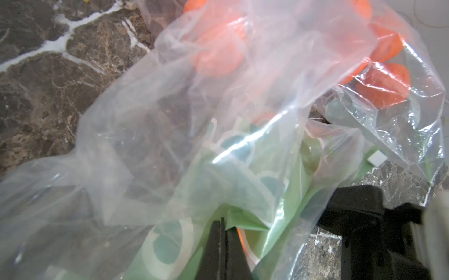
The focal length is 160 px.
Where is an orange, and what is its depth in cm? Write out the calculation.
Pixel: (382, 85)
Endpoints: (369, 69), (405, 98)
Span in the image = √((405 − 369)² + (98 − 69)²) = 46 px
True span ≈ 5.7 cm
Distance = focal length × true span ÷ span in the image = 160 × 5.7 ÷ 46 = 19.8 cm
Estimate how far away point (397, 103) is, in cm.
19.8
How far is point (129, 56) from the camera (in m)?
0.169
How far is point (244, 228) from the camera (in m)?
0.093
